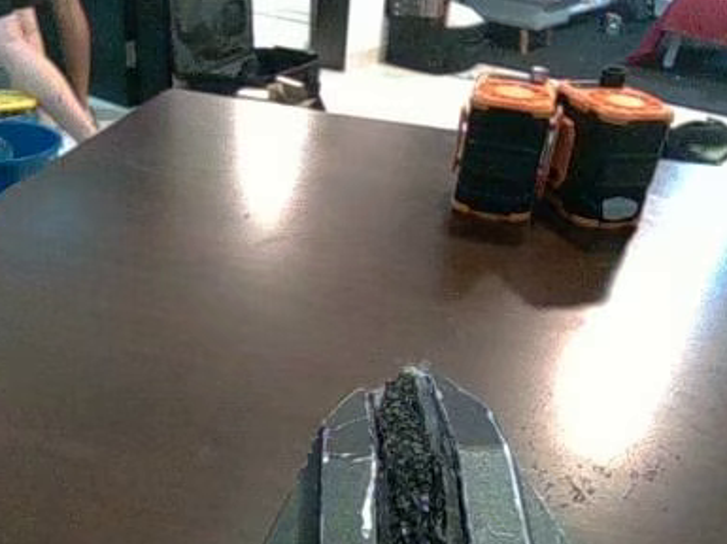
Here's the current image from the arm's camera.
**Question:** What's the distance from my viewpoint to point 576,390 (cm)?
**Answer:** 39 cm.

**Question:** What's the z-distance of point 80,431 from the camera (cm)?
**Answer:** 32 cm.

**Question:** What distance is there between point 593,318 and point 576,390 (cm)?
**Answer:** 8 cm.

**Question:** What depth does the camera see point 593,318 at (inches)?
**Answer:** 18 in.

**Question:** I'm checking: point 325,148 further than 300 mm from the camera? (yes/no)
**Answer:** Yes.

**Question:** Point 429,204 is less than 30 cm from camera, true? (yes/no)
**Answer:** No.

